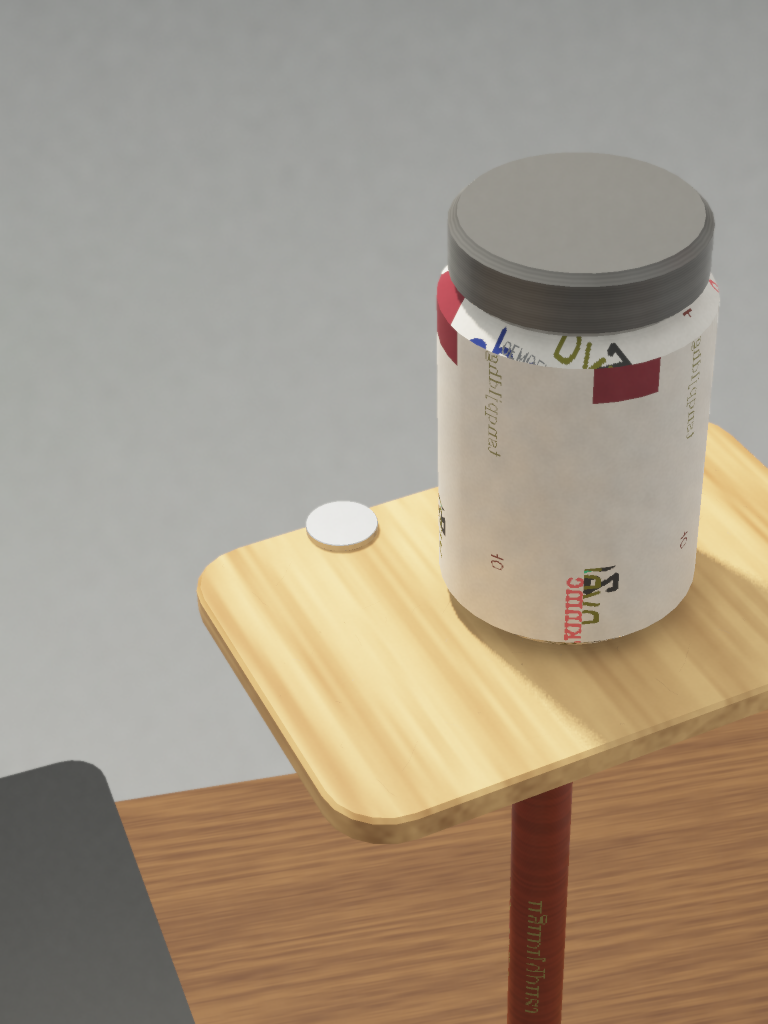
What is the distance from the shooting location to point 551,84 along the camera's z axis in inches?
121.53

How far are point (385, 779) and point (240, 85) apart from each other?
279.7cm

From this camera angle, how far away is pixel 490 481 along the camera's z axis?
0.428 metres

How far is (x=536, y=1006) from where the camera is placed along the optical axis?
552mm

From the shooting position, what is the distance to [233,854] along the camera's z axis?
721 millimetres

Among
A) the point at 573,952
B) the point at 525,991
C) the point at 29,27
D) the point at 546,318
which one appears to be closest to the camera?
the point at 546,318

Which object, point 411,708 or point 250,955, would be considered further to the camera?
point 250,955

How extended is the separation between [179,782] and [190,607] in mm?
261

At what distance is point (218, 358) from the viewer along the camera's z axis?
2484 millimetres

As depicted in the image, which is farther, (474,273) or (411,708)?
(411,708)

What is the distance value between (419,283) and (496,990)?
2.004m

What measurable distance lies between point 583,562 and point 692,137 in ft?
8.523

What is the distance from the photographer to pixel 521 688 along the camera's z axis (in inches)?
17.47

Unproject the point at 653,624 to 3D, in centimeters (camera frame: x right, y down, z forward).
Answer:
(6.3, 2.6, 46.0)

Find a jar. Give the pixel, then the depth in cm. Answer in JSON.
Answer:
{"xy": [574, 394], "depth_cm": 40.5}

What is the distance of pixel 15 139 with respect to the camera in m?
2.981

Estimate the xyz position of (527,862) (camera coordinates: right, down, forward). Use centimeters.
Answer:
(3.8, 9.3, 51.8)

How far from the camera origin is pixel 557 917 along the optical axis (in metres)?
0.532
